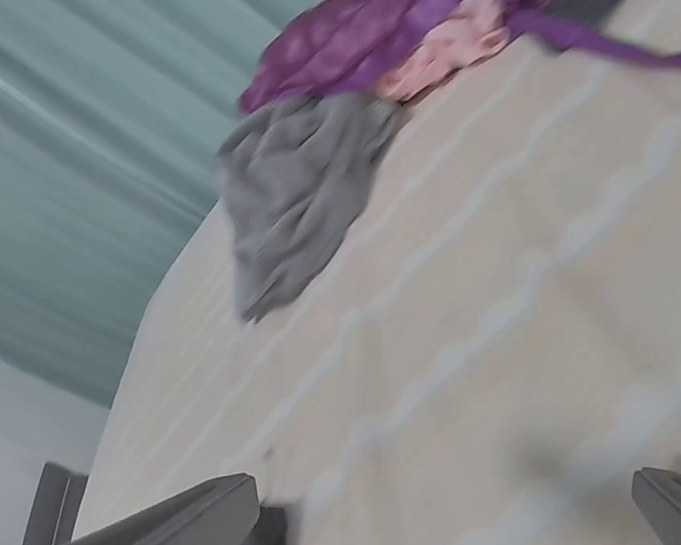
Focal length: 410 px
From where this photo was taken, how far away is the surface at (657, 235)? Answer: 122mm
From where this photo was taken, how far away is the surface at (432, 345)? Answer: 196mm
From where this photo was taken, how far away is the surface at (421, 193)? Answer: 281mm
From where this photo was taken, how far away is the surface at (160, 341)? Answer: 917mm
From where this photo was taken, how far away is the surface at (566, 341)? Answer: 135mm
